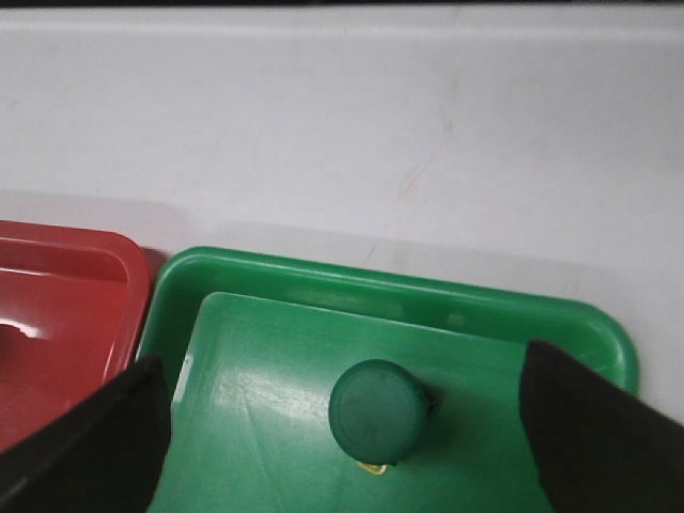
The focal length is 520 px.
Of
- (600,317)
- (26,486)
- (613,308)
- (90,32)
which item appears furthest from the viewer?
(90,32)

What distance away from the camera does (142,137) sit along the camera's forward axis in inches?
14.47

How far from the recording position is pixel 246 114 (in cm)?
35.6

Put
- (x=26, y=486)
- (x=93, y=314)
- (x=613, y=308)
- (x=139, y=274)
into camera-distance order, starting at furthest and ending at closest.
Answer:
1. (x=93, y=314)
2. (x=139, y=274)
3. (x=613, y=308)
4. (x=26, y=486)

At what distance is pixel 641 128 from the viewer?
296 millimetres

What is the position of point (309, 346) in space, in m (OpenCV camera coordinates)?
(-0.016, 0.057, 0.294)

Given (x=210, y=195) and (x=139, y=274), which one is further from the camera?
(x=210, y=195)

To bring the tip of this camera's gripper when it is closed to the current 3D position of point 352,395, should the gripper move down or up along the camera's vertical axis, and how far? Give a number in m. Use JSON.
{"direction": "down", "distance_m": 0.027}

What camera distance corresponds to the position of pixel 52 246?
0.314m

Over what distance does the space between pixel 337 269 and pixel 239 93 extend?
0.523 ft

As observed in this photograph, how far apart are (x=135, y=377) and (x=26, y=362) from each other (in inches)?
11.14

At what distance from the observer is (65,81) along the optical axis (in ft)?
1.307

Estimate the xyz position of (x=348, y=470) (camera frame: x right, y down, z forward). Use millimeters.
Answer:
(5, 116, 270)

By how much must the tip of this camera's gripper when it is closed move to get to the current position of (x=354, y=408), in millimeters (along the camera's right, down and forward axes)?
(3, 32, 87)

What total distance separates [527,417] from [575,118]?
0.242 meters

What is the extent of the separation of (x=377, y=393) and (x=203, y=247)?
0.144m

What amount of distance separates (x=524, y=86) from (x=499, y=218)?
0.285ft

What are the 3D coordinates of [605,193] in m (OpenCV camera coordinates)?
(0.145, -0.027, 0.288)

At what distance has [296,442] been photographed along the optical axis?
0.918 feet

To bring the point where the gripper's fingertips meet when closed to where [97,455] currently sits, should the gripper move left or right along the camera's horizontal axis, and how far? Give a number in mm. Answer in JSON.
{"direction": "left", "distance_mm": 41}

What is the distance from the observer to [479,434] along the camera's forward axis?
263 mm

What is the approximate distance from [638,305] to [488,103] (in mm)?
141

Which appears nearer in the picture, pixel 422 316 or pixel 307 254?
pixel 422 316

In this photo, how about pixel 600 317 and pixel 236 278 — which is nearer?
pixel 600 317

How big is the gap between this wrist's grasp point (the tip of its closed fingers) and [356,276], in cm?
15.8

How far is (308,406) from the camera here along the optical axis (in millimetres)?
285

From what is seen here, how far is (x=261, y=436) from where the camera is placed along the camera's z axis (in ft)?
0.934
